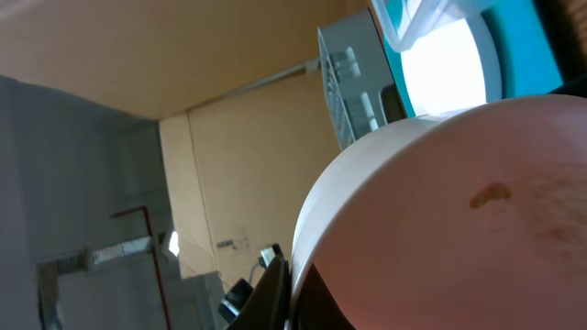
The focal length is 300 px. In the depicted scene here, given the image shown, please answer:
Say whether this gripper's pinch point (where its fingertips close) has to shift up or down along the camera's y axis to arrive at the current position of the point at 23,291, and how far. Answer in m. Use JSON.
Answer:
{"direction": "down", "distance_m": 0.782}

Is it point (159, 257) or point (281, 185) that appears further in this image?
point (159, 257)

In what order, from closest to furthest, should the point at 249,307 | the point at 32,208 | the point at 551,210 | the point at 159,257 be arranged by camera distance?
the point at 249,307
the point at 551,210
the point at 32,208
the point at 159,257

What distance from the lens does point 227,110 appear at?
108.3cm

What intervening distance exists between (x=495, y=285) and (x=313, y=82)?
3.356ft

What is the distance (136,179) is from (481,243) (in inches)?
117.15

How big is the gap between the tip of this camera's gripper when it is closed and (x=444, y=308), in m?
0.077

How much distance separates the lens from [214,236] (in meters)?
1.108

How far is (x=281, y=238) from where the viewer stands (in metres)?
1.102

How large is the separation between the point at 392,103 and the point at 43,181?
2.629 m

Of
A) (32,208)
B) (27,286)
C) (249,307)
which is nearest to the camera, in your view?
(249,307)

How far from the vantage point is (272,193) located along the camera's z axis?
3.599 ft

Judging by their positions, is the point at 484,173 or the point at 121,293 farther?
the point at 121,293

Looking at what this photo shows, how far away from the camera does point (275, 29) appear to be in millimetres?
771

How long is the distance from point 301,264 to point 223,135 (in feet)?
3.451

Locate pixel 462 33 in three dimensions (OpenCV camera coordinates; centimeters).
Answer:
(15.6, -11.9, 26.8)

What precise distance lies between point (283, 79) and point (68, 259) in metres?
2.112

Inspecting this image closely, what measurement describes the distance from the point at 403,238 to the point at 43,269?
8.591 feet

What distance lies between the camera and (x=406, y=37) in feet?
0.533

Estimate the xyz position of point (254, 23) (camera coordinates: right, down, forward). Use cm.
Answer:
(-8.9, -34.4, 72.5)

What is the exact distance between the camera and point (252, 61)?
34.85 inches

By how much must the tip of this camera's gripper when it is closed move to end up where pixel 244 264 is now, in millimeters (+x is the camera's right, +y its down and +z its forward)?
(-172, 339, 1009)

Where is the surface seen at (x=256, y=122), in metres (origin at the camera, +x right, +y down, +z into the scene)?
(-0.126, -0.151, 1.087)

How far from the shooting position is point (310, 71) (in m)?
1.072

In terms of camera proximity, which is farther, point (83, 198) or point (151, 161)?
point (151, 161)

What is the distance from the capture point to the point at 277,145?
3.576 ft

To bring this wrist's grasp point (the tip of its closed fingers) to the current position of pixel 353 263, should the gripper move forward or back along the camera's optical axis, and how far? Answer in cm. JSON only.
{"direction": "forward", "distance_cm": 2.3}
